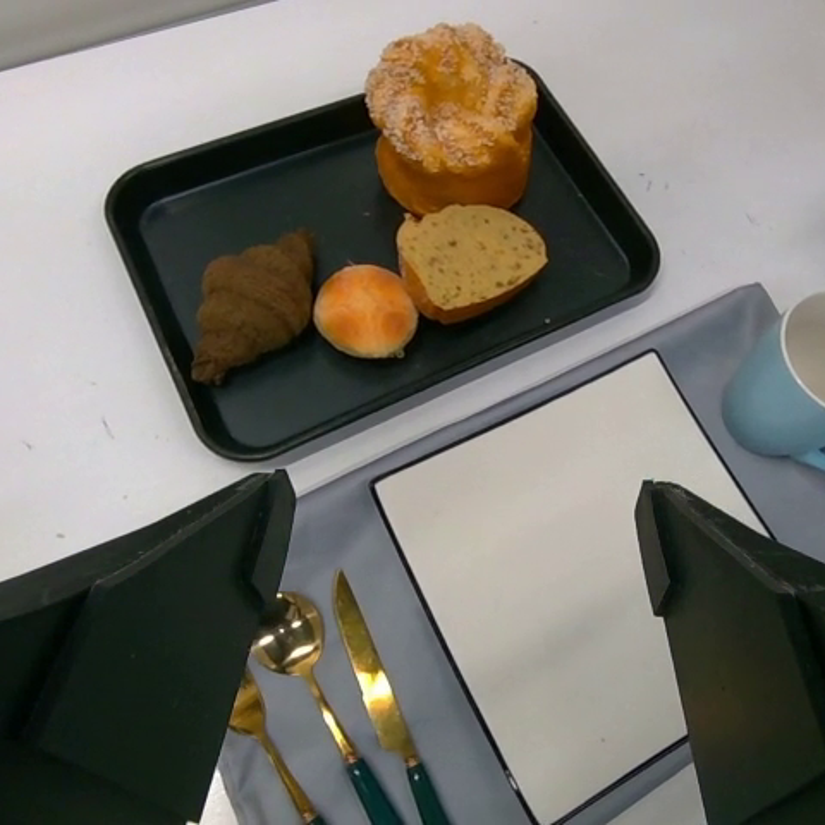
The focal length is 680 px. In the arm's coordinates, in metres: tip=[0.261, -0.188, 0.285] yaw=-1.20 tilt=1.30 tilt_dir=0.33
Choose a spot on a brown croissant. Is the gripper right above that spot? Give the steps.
Brown croissant: at (251, 301)
Spot straight below the gripper: (422, 631)
Offset right in the image ≈ -0.115 m
Offset up in the image ≈ 0.187 m
Image right, in the arm's axes = (cos(yaw), sin(yaw)) = (cos(-1.20), sin(-1.20)) = (0.362, -0.932)
Image up, in the arm's axes = (-sin(yaw), cos(yaw)) = (0.932, 0.362)
Move = offset right * image right + offset up * image up = -0.115 * (0.362, -0.932) + 0.187 * (0.932, 0.362) = (0.133, 0.175) m
Target = tip + move = (0.261, -0.188) + (0.133, 0.175) = (0.394, -0.013) m
Length of the move = sqrt(0.133^2 + 0.175^2) = 0.220 m
Lined up (within 0.02 m)? 0.220 >= 0.02, so no
